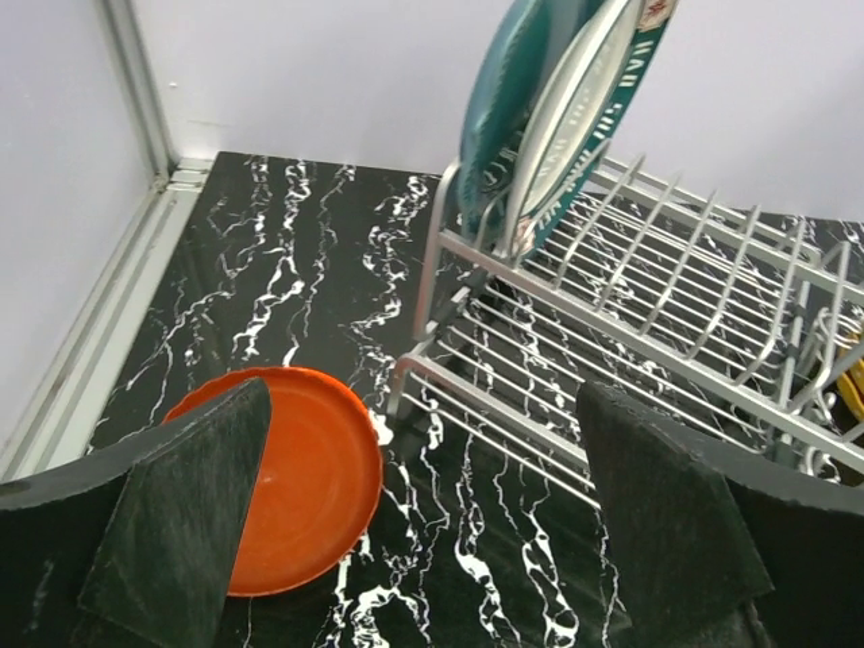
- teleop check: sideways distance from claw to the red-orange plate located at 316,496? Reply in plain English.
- That's 9.1 centimetres to the left.
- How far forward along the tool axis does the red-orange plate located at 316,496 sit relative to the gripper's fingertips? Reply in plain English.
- The red-orange plate located at 316,496 is 8.6 centimetres ahead.
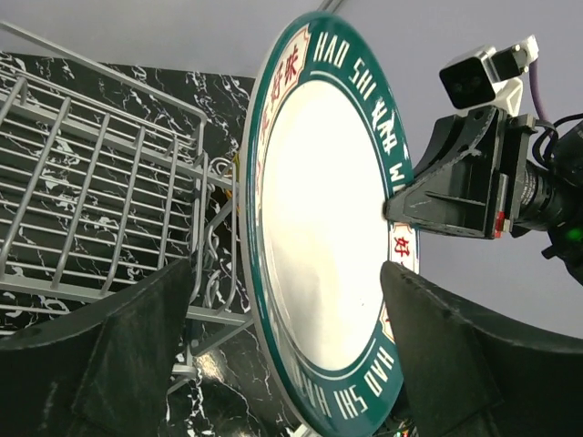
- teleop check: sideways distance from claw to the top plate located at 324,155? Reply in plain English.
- That's 1.9 centimetres to the right.
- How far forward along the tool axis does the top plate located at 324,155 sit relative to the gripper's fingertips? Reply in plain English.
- The top plate located at 324,155 is 7.0 centimetres ahead.
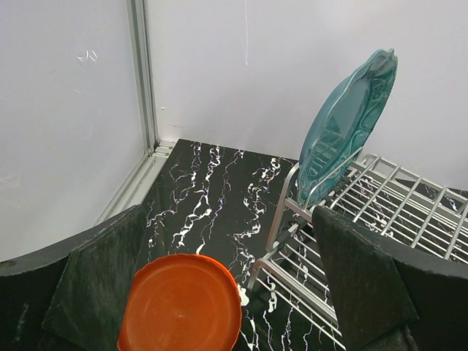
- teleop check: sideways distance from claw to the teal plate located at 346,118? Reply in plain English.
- That's 14.4 centimetres to the right.
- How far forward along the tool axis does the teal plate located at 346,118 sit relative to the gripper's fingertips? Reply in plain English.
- The teal plate located at 346,118 is 21.3 centimetres ahead.
